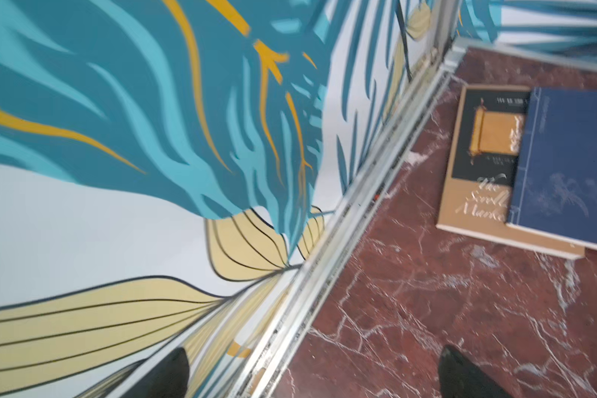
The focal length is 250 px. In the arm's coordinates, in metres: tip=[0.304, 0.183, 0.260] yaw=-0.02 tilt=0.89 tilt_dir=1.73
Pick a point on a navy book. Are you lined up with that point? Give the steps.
Navy book: at (593, 176)
Where the gripper would land, going straight down: (354, 336)
Gap right in the picture ≈ 0.279 m
Gap up in the picture ≈ 0.155 m
Picture right, in the arm's axes = (cos(yaw), sin(yaw)) = (cos(-0.02), sin(-0.02)) = (1.000, -0.020)
Picture up, in the arm's axes = (-sin(yaw), cos(yaw)) = (0.020, 1.000)
Move = gap right × picture right + gap up × picture up = 0.279 × (1.000, -0.020) + 0.155 × (0.020, 1.000) = (0.282, 0.149) m
Target = tip + move = (0.304, 0.183) + (0.282, 0.149) = (0.586, 0.332) m
Distance to move = √(0.282² + 0.149²) = 0.319 m
Lined up (within 0.02 m)? 0.319 ≥ 0.02, so no
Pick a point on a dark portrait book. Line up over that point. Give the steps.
Dark portrait book: at (491, 109)
Where the gripper would land, going straight down: (354, 336)
Gap right in the picture ≈ 0.209 m
Gap up in the picture ≈ 0.268 m
Picture right, in the arm's axes = (cos(yaw), sin(yaw)) = (cos(-0.02), sin(-0.02)) = (1.000, -0.020)
Picture up, in the arm's axes = (-sin(yaw), cos(yaw)) = (0.020, 1.000)
Move = gap right × picture right + gap up × picture up = 0.209 × (1.000, -0.020) + 0.268 × (0.020, 1.000) = (0.214, 0.264) m
Target = tip + move = (0.304, 0.183) + (0.214, 0.264) = (0.518, 0.447) m
Distance to move = √(0.214² + 0.264²) = 0.340 m
Lined up before the move (within 0.02 m)? 0.340 ≥ 0.02, so no
